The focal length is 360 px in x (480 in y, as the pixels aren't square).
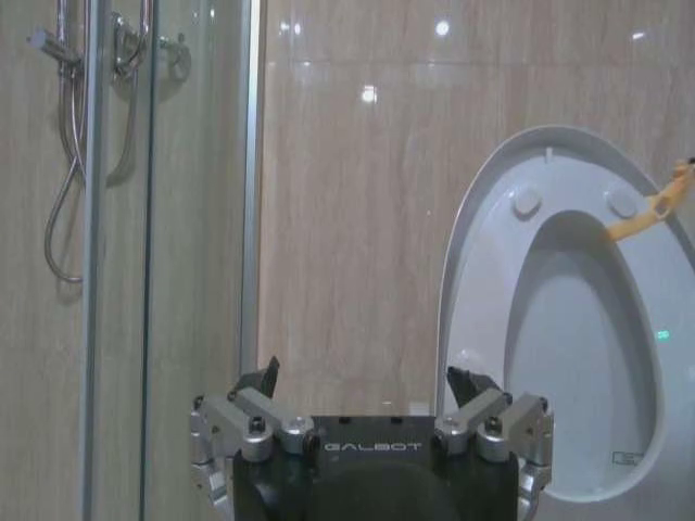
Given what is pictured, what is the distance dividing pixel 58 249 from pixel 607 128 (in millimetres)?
1371

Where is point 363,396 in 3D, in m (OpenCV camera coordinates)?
(0.033, 0.234, 0.832)

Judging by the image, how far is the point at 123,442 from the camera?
0.435 m

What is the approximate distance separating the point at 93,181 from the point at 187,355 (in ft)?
0.877

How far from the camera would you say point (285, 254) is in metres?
0.868

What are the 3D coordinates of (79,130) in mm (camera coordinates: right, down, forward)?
(-658, -247, 851)

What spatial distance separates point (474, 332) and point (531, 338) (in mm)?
127

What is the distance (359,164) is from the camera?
869 millimetres

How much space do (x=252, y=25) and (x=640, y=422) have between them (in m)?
0.973

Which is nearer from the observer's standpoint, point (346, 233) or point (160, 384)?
point (160, 384)

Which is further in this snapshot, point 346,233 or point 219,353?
point 346,233

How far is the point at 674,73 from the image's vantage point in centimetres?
81.9

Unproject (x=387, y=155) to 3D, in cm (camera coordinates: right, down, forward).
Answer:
(9.3, -20.3, 86.5)

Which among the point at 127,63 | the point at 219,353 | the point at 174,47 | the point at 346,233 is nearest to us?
the point at 127,63

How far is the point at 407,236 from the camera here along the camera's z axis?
2.789 feet

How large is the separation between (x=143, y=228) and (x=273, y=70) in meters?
0.557

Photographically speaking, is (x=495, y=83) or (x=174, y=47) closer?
(x=174, y=47)

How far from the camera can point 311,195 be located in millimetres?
872

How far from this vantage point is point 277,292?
863 millimetres

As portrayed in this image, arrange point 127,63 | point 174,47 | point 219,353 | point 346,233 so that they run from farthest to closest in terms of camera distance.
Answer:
point 346,233 > point 219,353 > point 174,47 > point 127,63

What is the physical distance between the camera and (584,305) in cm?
57.5

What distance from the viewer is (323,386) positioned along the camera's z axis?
2.755 feet

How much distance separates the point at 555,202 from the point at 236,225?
0.640m
